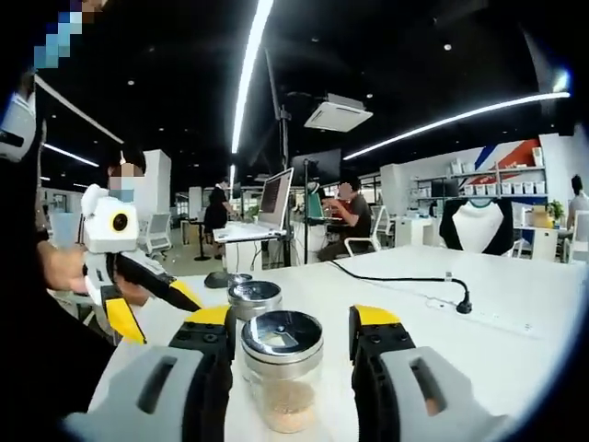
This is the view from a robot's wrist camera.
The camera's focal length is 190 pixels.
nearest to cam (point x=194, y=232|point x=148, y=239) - Point x=148, y=239
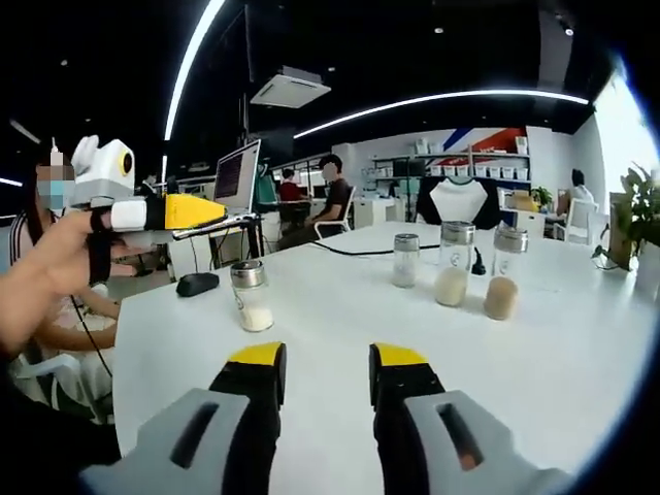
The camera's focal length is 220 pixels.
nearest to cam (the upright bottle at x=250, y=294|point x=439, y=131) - The upright bottle at x=250, y=294
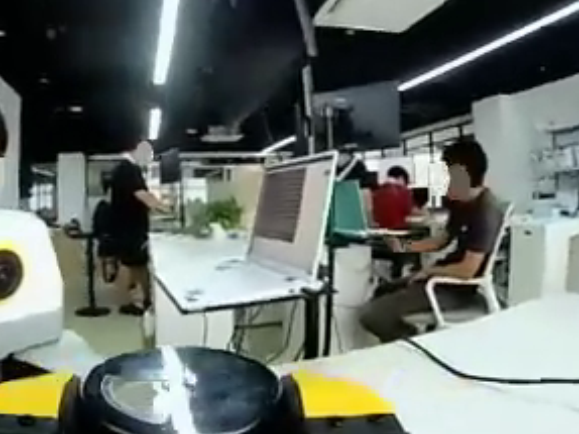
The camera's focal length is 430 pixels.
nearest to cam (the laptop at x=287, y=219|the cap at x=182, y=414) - The cap
